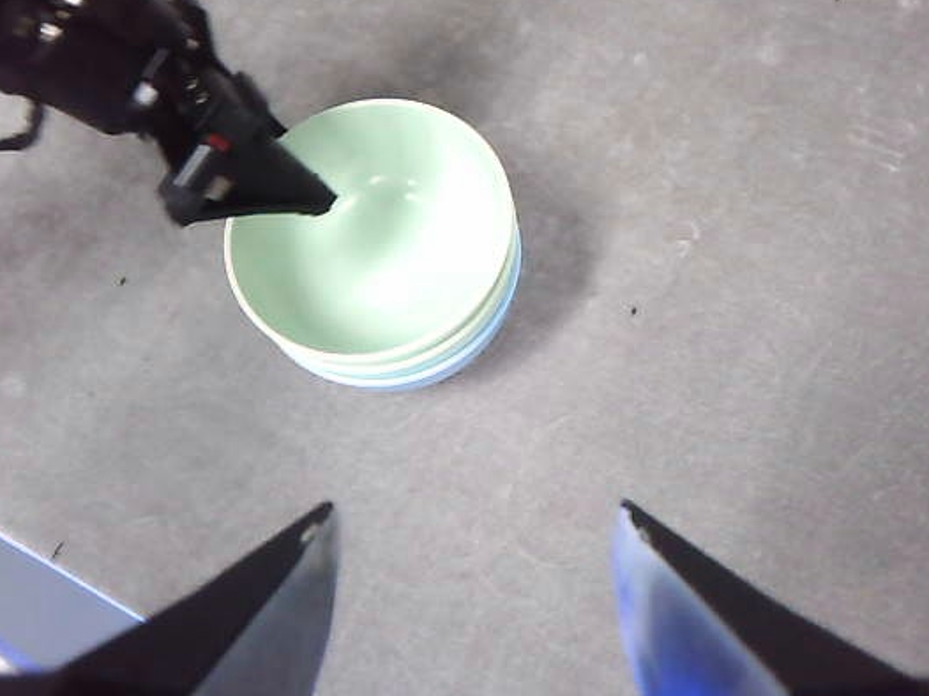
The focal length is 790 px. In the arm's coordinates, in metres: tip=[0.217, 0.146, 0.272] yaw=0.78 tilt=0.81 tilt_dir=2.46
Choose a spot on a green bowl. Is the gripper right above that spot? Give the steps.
Green bowl: pixel (371, 281)
Where the gripper would land: (533, 662)
Error right in the picture ≈ -0.083 m
Error up in the picture ≈ 0.192 m
Picture right, in the arm's axes = (cos(yaw), sin(yaw)) = (cos(0.78), sin(0.78)) = (0.711, 0.703)
Picture up, in the arm's axes = (-sin(yaw), cos(yaw)) = (-0.703, 0.711)
Move = error right × picture right + error up × picture up = -0.083 × (0.711, 0.703) + 0.192 × (-0.703, 0.711) = (-0.194, 0.078) m
Goal = tip + move = (0.217, 0.146) + (-0.194, 0.078) = (0.023, 0.224) m
Length of the move = √((-0.194)² + 0.078²) = 0.209 m
Lined up (within 0.02 m)? 0.209 ≥ 0.02, so no
